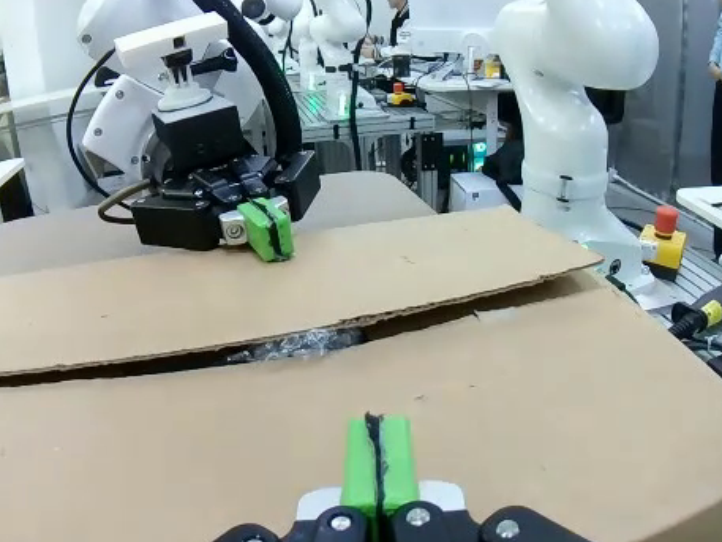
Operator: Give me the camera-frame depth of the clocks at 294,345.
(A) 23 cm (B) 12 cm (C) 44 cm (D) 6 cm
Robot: A
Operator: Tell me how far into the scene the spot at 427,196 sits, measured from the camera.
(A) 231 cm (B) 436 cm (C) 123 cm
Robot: A
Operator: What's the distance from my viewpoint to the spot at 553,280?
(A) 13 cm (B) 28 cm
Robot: B
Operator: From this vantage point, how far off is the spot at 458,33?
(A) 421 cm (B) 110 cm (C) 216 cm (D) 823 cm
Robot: C
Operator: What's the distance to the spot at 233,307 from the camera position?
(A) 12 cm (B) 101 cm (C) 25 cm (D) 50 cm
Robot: C
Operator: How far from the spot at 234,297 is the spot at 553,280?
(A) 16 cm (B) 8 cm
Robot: A
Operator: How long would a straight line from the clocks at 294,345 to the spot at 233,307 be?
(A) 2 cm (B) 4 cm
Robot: B
